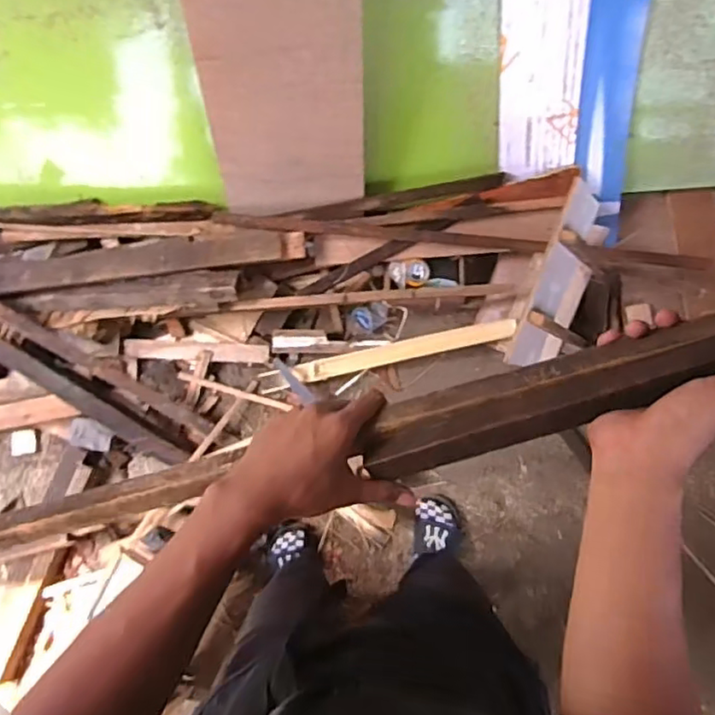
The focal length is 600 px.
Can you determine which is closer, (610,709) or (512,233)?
(610,709)

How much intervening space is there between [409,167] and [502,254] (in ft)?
1.039

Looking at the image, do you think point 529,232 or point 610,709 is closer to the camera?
point 610,709

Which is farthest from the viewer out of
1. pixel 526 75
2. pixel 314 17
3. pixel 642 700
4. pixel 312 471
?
pixel 526 75

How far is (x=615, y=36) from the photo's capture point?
124.2 centimetres

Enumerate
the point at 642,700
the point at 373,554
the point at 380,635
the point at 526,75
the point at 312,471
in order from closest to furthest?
the point at 642,700, the point at 312,471, the point at 380,635, the point at 526,75, the point at 373,554

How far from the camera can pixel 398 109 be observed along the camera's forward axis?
1.384 metres

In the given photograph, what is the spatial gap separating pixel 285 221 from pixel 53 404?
73.3 centimetres

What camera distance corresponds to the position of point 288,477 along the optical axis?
0.474 metres

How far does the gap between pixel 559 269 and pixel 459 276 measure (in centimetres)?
35.6

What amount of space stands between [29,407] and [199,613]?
1328mm

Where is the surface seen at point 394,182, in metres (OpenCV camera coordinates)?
(0.095, -0.431, 1.484)

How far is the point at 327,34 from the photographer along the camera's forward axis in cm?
117.2

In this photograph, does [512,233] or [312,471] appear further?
[512,233]

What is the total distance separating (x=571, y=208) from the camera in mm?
1104

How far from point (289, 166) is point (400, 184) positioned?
28.2cm

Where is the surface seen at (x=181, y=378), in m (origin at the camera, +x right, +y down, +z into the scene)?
(-0.460, 0.054, 1.632)

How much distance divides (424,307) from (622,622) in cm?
124.4

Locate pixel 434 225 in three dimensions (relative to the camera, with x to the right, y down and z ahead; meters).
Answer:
(0.186, -0.313, 1.417)

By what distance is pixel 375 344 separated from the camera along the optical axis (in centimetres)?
155.8

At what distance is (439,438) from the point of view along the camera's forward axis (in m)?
0.485

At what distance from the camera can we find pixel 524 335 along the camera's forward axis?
110.9 cm

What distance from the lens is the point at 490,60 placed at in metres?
1.304
